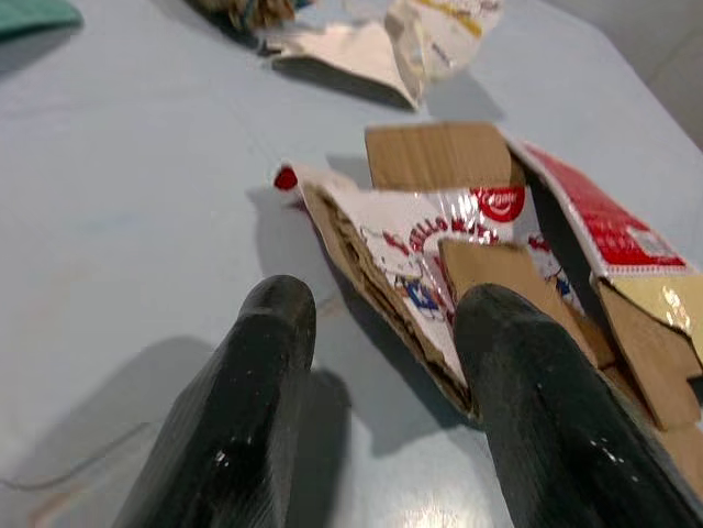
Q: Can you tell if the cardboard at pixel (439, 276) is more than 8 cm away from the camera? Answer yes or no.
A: yes
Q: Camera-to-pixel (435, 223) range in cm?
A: about 17.4 cm
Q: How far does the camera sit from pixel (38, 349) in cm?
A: about 10.5 cm
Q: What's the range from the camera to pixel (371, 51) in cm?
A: about 25.1 cm
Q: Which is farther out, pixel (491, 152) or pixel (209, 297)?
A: pixel (491, 152)
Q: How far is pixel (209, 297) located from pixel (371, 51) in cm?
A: about 18.5 cm
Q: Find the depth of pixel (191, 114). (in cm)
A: about 17.9 cm
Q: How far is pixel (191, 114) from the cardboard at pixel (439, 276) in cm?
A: about 11.8 cm
